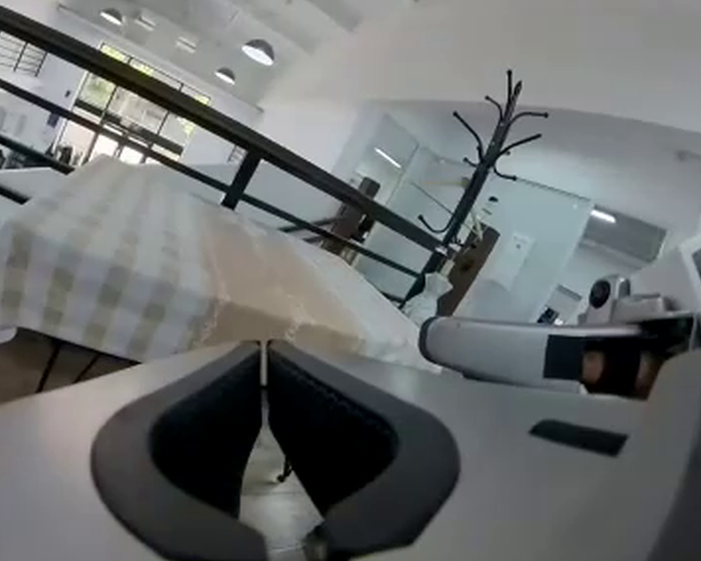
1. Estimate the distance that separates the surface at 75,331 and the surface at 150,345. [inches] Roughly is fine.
The distance is about 5 in.
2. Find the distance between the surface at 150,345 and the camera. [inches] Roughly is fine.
16 in from the camera.
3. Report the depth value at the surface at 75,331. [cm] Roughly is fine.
33 cm, roughly.
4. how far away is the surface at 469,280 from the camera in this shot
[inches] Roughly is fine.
The depth is 81 in.
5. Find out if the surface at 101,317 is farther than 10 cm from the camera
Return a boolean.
True
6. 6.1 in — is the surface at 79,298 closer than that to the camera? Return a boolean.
False
